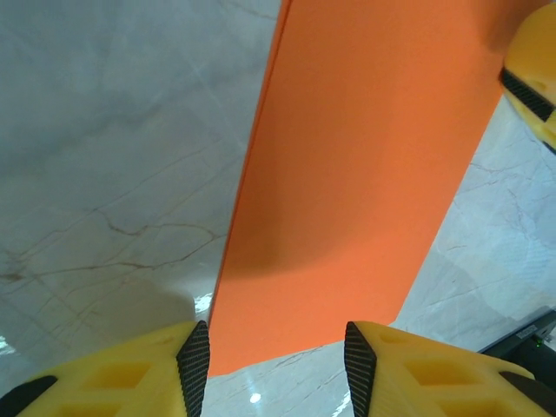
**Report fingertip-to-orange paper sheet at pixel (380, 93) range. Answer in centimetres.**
7.2 centimetres

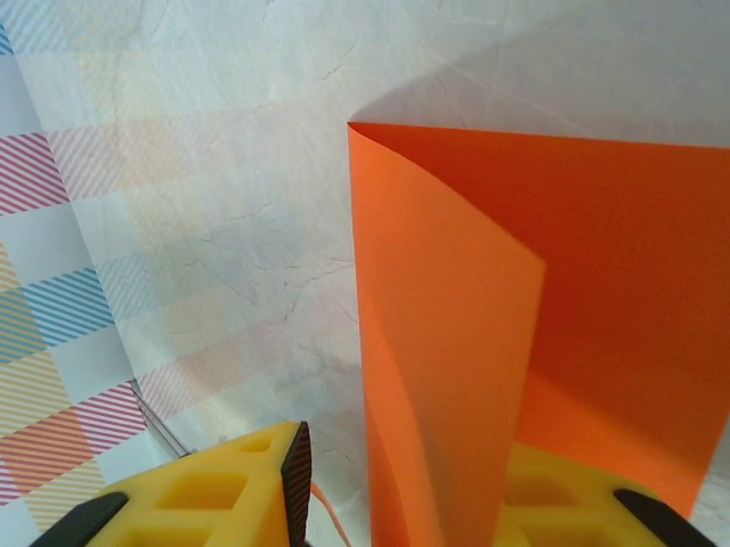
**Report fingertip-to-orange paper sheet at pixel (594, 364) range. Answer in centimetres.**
5.0 centimetres

